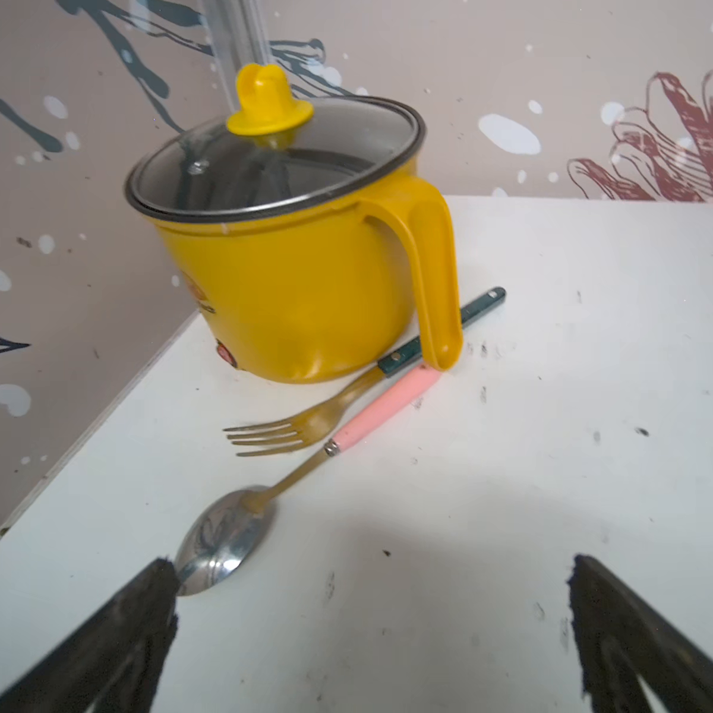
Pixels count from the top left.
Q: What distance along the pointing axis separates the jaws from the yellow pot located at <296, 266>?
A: 0.129 meters
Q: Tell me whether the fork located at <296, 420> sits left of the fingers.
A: yes
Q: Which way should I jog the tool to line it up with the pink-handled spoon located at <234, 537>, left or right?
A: left
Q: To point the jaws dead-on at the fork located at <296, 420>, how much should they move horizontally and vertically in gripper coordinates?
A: 0.046 meters left, 0.060 meters down
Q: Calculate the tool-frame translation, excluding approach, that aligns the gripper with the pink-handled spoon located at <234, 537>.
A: 0.068 meters left, 0.082 meters down
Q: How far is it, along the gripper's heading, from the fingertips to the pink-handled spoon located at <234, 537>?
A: 0.077 meters
